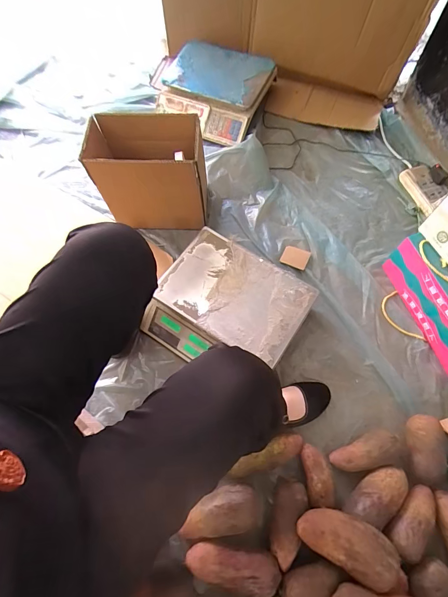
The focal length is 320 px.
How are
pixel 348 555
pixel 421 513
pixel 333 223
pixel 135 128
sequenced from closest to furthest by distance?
1. pixel 348 555
2. pixel 421 513
3. pixel 135 128
4. pixel 333 223

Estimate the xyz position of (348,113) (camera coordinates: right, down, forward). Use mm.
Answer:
(438, -654, 1128)

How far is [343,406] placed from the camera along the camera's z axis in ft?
2.455

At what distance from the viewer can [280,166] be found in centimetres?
105.9

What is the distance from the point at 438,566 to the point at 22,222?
1.314 metres

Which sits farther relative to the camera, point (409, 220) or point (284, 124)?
point (284, 124)

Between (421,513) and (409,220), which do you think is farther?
(409,220)

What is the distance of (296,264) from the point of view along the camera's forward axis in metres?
0.883

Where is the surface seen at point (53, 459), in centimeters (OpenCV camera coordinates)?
(-19.1, 18.0, 35.3)

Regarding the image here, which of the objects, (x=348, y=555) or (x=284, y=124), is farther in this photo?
(x=284, y=124)

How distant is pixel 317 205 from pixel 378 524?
812 millimetres

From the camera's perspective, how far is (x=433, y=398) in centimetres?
75.3

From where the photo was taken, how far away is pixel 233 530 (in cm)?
58.8

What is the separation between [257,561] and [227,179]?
956mm

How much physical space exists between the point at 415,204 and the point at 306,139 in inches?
16.82

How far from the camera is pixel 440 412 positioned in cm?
74.2

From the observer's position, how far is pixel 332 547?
0.541 metres

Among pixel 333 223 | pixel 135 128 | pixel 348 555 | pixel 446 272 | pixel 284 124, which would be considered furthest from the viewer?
pixel 284 124

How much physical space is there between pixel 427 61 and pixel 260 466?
1.302 m

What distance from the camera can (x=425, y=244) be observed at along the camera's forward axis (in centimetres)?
74.7

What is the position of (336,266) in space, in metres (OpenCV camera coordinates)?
(0.316, -0.091, 0.891)

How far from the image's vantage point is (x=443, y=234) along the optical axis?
0.716 meters

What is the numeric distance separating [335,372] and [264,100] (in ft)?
3.027
